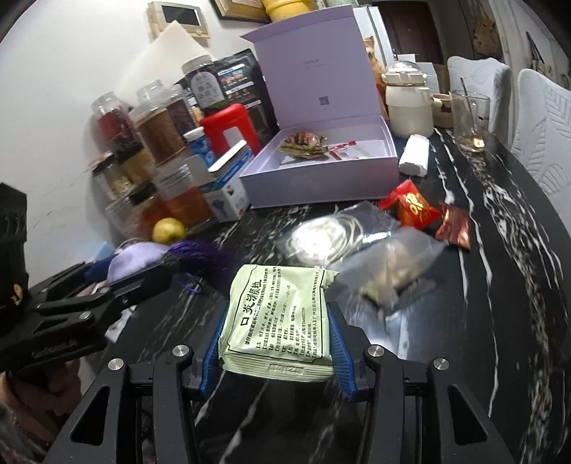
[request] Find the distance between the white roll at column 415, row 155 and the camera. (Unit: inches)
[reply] Approx. 11.8 inches
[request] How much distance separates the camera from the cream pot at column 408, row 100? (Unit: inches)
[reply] Approx. 12.9 inches
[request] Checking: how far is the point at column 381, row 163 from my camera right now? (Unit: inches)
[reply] Approx. 9.8 inches
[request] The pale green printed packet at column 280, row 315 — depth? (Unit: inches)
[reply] Approx. 4.0 inches
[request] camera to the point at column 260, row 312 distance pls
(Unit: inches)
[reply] Approx. 4.1 inches
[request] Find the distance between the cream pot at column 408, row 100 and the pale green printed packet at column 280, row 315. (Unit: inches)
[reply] Approx. 16.9 inches
